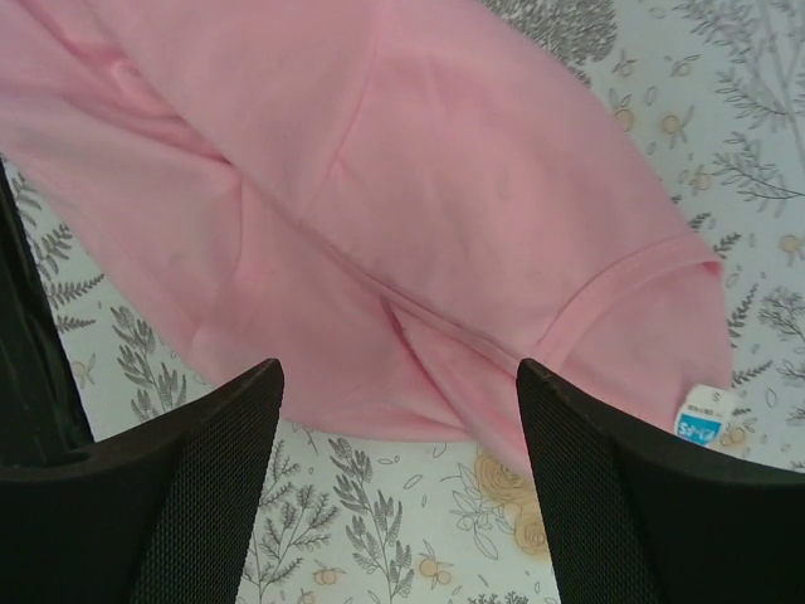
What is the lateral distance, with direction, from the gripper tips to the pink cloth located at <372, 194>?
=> 13mm left
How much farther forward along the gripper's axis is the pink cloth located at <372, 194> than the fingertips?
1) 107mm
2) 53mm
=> 1
